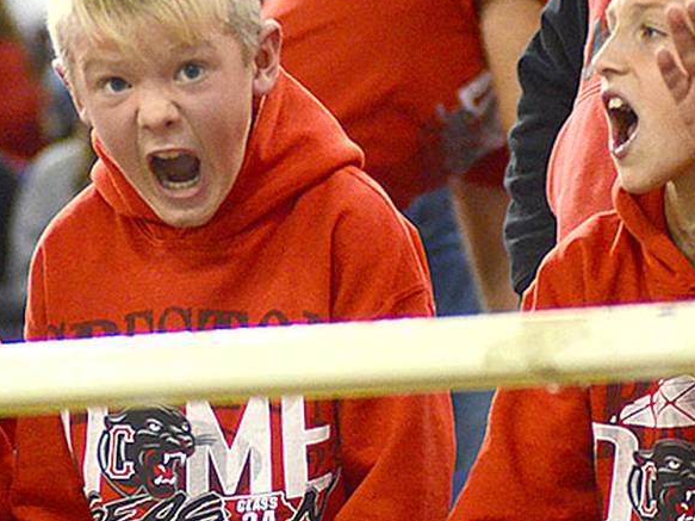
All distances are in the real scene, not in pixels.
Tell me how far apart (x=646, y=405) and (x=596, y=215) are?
42 cm

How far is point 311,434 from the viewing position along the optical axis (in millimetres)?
5002

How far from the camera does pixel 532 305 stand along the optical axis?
4.86 m

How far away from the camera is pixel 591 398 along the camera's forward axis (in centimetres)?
474

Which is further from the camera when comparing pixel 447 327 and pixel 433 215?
pixel 433 215

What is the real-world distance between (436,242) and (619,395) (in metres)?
3.23

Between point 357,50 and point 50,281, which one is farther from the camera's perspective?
point 357,50

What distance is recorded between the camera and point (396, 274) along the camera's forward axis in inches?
204

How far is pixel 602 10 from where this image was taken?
18.1ft

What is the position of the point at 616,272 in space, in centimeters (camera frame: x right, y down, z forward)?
(28, 1, 473)

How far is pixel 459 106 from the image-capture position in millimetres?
7100

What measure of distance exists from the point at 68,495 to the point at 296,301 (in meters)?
0.33

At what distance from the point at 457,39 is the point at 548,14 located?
3.20 feet

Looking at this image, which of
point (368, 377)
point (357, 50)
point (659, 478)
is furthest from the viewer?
point (357, 50)

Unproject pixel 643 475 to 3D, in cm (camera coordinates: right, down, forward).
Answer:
(30, 22, 465)

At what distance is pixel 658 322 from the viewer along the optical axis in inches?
125

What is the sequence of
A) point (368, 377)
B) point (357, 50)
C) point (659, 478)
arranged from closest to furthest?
point (368, 377)
point (659, 478)
point (357, 50)

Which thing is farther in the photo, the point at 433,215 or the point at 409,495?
the point at 433,215

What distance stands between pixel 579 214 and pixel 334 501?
0.52 meters

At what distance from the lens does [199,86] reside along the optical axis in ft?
16.8

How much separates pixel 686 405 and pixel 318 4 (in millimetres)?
2484

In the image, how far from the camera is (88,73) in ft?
16.9

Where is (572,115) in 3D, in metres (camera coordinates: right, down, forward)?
(0.28, -0.18, 5.68)
